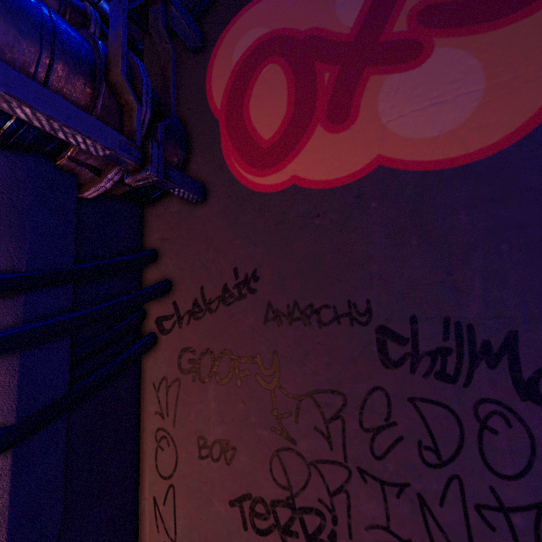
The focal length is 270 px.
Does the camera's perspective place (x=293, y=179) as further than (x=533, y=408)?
Yes

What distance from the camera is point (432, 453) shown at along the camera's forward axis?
228 cm

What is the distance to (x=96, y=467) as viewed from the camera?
9.81 ft

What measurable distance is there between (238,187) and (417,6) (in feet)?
8.20

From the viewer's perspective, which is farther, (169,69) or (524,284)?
(169,69)

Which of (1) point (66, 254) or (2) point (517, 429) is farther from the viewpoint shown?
(1) point (66, 254)

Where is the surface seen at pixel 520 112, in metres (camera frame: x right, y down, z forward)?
(2.08, -1.32, 2.26)

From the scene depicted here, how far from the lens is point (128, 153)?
241 cm

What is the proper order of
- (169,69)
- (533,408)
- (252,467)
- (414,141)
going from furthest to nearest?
(169,69) > (252,467) > (414,141) > (533,408)

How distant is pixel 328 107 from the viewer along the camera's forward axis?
292 cm

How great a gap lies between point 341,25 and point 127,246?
11.8 ft

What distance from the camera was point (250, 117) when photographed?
3307 mm

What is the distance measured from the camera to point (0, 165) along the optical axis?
237 cm

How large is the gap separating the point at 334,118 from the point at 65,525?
4.94 m

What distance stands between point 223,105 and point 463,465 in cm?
447

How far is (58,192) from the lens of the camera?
262cm

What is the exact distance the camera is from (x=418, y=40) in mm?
2625

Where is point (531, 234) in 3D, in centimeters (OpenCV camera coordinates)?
(207, -29, 216)

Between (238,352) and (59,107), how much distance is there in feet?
8.65

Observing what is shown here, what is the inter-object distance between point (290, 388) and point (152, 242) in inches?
103

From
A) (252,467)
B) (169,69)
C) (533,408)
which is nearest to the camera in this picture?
(533,408)

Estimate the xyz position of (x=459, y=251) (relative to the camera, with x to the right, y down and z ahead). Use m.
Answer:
(1.62, -0.16, 2.34)

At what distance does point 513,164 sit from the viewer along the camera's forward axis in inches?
88.4
